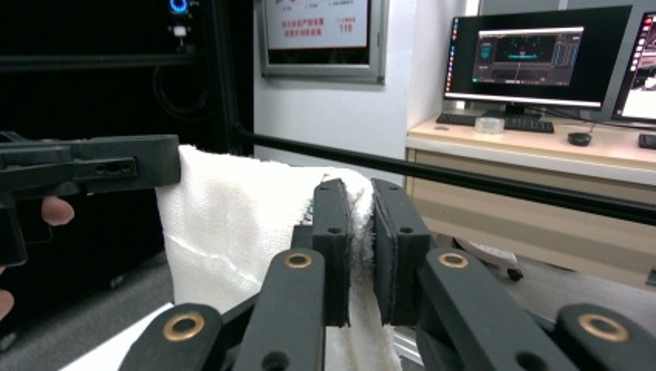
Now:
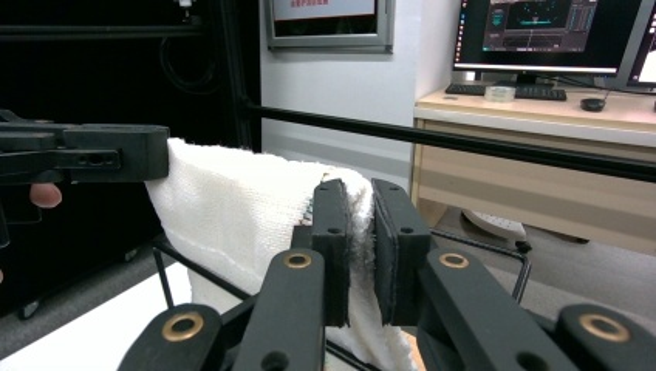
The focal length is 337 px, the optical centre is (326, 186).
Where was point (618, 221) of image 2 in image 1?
[607, 254]
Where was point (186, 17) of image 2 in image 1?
[180, 46]
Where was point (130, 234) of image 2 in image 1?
[117, 260]
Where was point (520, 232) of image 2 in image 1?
[512, 260]
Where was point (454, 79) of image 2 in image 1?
[444, 108]
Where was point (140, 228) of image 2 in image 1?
[127, 254]
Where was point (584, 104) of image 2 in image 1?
[571, 138]
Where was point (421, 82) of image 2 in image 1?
[413, 112]
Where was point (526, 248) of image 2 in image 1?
[518, 276]
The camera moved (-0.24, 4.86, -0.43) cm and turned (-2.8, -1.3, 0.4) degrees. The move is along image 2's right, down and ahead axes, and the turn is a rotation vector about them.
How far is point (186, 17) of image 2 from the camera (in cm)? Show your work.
Match in image 1: (180, 46)
Lens distortion: small
With the camera's turn undone = (180, 46) rotated by (2.8, 1.3, -0.4) degrees = (185, 29)
Disparity in y = 29 - 17 = 12 px
Pixels from centre = 29 - 186 = -157 px
Depth = (focal length * move down - pixels from centre * move ahead) / disparity = (337 * 4.86 - (-157) * (-0.43)) / 12 = (1637.82 - 67.51) / 12 = 1570.31 / 12 = 130.9 cm
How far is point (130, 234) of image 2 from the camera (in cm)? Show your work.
Match in image 1: (117, 260)
Lens distortion: small
With the camera's turn undone = (117, 260) rotated by (2.8, 1.3, -0.4) degrees = (130, 243)
Disparity in y = 243 - 234 = 9 px, too small to triangulate
Depth by eye ≈ 156.4 cm
